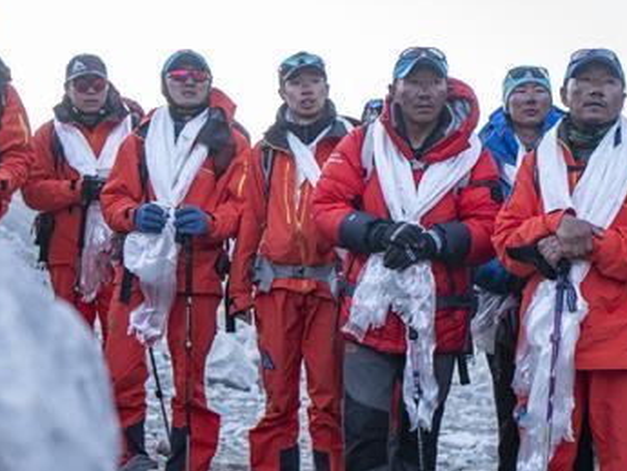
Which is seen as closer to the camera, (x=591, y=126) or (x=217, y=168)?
(x=591, y=126)

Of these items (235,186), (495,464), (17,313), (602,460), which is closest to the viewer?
(17,313)

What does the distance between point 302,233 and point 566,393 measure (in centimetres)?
214

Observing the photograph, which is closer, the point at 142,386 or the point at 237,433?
the point at 142,386

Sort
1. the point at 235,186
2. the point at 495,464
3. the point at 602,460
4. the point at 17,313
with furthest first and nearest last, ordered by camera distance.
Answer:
the point at 495,464, the point at 235,186, the point at 602,460, the point at 17,313

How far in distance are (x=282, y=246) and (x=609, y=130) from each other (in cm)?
227

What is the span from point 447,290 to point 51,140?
4.31 m

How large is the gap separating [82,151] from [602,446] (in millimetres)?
5351

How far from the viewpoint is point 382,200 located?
22.6ft

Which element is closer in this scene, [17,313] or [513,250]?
[17,313]

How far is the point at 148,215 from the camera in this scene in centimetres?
798

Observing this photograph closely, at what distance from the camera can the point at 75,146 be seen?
9.69m

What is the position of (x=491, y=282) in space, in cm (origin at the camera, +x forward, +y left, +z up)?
(748, -119, -31)

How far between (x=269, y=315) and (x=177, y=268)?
3.12 feet

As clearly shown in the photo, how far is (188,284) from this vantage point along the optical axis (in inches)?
320

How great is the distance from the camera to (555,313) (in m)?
6.09

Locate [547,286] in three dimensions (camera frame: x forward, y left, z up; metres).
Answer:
(6.21, -1.30, -0.28)

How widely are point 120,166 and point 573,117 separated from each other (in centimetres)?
350

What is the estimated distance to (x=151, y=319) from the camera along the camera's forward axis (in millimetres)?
8076

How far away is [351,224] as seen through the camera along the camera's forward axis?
21.9ft

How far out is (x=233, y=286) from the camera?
8.07 metres

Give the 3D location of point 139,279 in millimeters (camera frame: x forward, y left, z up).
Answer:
(8119, 1237, -304)

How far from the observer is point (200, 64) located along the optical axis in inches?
335
